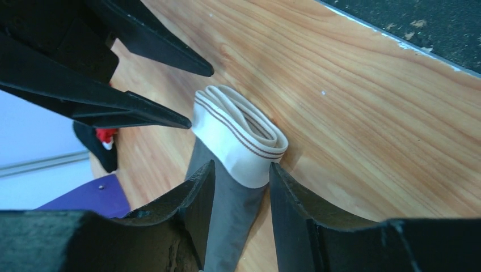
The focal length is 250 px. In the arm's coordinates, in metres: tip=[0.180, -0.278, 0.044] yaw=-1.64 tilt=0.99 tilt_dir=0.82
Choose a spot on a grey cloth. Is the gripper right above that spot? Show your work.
Grey cloth: pixel (237, 198)
Going straight down, the gripper lands at: (249, 164)
Error right in the picture ≈ -0.024 m
Error up in the picture ≈ -0.042 m
Picture right, in the arm's axes = (cos(yaw), sin(yaw)) = (cos(-1.64), sin(-1.64)) = (-0.069, -0.998)
Picture up, in the arm's axes = (-sin(yaw), cos(yaw)) = (0.998, -0.069)
Move = error right × picture right + error up × picture up = -0.024 × (-0.069, -0.998) + (-0.042) × (0.998, -0.069) = (-0.040, 0.027) m
New position = tip + move = (0.180, -0.278) + (-0.040, 0.027) = (0.140, -0.251) m
Distance to move = √((-0.040)² + 0.027²) = 0.048 m
Lined up (within 0.02 m)? 0.048 ≥ 0.02, so no
